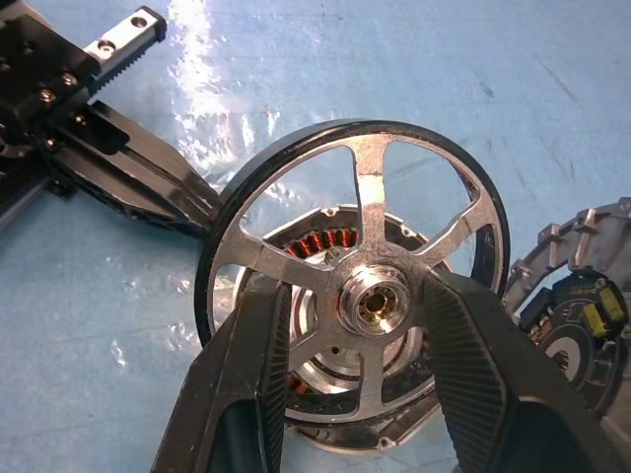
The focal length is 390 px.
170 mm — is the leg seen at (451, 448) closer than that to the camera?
I don't see the leg anywhere in the frame.

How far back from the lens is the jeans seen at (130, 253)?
This photo doesn't show any jeans.

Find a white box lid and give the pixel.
There isn't a white box lid in this view.

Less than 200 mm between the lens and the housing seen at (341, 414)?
yes

